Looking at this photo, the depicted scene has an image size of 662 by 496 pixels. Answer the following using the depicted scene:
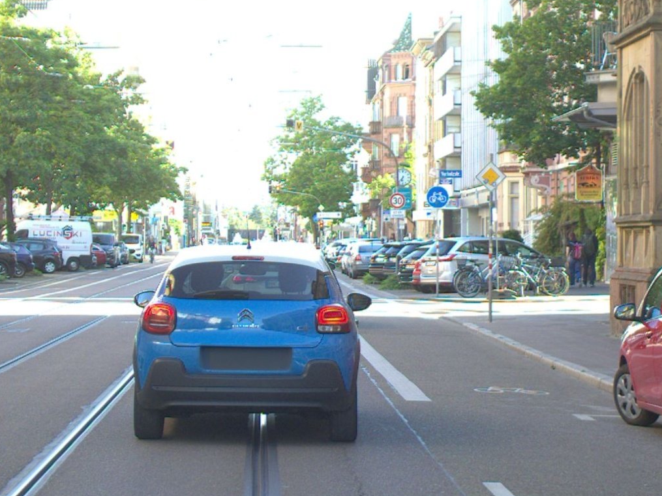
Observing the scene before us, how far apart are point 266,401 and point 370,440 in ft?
3.20

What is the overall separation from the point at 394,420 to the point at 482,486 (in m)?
5.07

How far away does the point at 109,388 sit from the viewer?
73.4ft

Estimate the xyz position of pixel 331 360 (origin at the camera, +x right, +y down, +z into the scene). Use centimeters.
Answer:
(0, 80, 1605)

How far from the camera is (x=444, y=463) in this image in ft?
50.9

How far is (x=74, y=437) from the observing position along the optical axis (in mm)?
17048

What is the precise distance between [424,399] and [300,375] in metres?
5.63

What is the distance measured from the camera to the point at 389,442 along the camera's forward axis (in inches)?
663

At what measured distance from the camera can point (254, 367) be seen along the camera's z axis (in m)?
15.9

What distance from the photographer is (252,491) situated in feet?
44.4

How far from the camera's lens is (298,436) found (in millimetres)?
17289

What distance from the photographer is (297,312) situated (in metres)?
16.1

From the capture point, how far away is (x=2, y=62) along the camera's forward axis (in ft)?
249

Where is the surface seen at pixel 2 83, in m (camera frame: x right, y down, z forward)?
(-11.13, -5.52, 75.61)

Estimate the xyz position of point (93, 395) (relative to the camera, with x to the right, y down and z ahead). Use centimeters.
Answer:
(-229, 141, 2150)
